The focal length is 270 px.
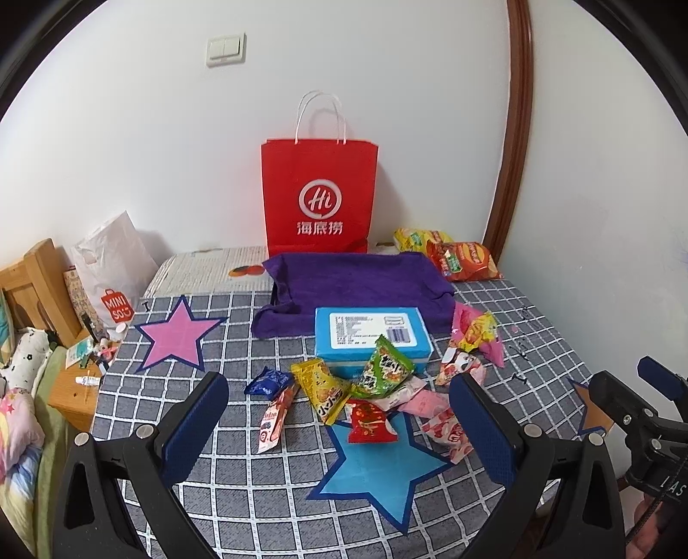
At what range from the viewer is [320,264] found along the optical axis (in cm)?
55.7

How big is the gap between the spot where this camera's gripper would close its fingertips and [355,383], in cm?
22.8

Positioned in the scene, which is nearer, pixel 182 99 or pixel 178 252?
pixel 182 99

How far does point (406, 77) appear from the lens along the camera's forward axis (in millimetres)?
454

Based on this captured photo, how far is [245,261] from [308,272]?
17.0 cm

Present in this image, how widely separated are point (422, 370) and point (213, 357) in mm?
311

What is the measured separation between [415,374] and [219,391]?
318mm

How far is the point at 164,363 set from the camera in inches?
13.24

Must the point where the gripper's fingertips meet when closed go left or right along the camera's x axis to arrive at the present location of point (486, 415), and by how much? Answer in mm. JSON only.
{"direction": "right", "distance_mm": 51}

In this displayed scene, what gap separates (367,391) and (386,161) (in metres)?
0.545

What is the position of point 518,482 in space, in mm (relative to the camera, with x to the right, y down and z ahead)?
(46, 47, 44)

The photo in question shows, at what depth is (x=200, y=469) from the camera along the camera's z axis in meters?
0.222

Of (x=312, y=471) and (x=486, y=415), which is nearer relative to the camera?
(x=486, y=415)

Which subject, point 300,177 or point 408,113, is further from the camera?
point 408,113

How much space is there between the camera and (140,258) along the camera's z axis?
19.81 inches

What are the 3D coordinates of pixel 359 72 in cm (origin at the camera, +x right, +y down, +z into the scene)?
(4.7, -51.8, 43.7)

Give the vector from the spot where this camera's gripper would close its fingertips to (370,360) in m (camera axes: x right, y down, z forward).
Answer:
(0.038, 0.039, 0.179)

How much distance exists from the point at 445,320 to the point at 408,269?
0.180 m

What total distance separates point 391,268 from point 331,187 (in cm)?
21.8

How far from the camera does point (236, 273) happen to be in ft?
1.800

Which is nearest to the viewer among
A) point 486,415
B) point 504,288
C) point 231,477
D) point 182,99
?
point 486,415

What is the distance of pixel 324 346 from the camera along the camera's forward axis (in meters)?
0.327

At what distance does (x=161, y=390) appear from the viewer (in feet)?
0.968

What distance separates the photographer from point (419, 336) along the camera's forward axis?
347 millimetres

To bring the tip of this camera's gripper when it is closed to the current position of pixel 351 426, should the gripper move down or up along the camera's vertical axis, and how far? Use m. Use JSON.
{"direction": "down", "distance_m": 0.120}

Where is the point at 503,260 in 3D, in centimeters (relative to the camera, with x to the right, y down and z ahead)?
(55.1, -12.7, 75.5)

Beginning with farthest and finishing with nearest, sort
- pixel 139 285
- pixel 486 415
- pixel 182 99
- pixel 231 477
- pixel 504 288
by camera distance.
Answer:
pixel 504 288, pixel 139 285, pixel 182 99, pixel 231 477, pixel 486 415
